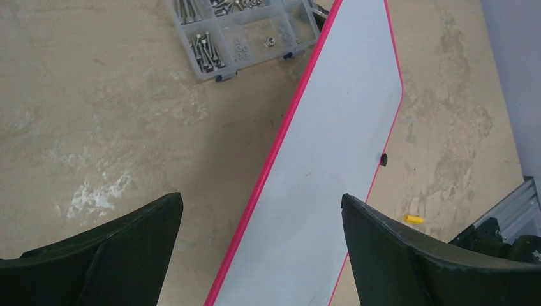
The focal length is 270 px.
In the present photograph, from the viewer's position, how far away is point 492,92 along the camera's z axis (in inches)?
26.19

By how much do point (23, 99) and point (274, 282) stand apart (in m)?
0.340

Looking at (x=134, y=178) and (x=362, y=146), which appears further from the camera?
(x=362, y=146)

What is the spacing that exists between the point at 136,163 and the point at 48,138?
0.096 m

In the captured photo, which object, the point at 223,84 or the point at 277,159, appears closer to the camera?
the point at 277,159

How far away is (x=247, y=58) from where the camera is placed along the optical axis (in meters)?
0.408

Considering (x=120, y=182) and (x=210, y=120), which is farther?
(x=210, y=120)

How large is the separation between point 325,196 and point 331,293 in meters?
0.205

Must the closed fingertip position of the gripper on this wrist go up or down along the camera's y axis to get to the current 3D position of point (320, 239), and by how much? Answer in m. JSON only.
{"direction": "down", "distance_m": 0.080}

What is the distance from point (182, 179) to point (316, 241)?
19.1 cm

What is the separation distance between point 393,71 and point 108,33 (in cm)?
39.9

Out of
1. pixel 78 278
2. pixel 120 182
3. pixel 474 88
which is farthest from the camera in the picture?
pixel 474 88

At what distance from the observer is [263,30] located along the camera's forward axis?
421 millimetres

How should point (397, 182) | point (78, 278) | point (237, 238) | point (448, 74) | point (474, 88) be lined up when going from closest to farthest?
point (78, 278) → point (237, 238) → point (397, 182) → point (448, 74) → point (474, 88)

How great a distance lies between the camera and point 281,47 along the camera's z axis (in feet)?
1.419

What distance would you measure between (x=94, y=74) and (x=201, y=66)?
12.9 cm

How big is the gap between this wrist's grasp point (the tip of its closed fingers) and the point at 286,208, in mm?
109

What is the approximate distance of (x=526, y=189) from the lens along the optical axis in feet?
2.322

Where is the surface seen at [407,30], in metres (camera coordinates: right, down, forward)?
(0.271, -0.253, 0.553)

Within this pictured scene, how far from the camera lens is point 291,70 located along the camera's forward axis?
0.441 meters

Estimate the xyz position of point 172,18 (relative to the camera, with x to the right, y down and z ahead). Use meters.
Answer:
(-0.139, -0.185, 0.368)

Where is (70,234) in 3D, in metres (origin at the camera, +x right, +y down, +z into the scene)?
(-0.239, 0.092, 0.317)

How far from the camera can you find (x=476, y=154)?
0.633 meters

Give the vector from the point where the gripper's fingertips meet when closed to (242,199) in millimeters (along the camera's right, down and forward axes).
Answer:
(-40, 41, 253)

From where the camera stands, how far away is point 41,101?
30.9 centimetres

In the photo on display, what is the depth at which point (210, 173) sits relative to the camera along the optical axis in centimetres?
38.4

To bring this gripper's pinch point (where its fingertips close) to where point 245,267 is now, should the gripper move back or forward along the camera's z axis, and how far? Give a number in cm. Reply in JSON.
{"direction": "forward", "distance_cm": 7.4}
